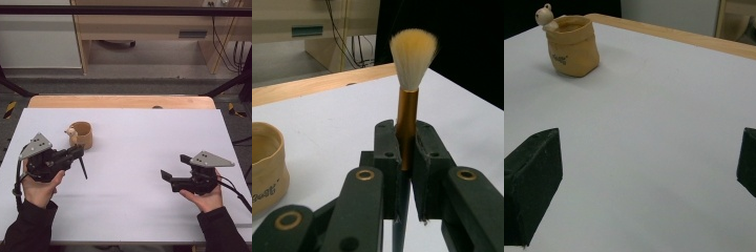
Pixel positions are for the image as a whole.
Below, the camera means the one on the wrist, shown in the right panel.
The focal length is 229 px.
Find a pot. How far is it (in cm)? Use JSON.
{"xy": [571, 44], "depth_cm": 34.0}
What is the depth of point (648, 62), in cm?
39.4
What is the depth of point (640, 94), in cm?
32.7
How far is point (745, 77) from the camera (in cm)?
33.7
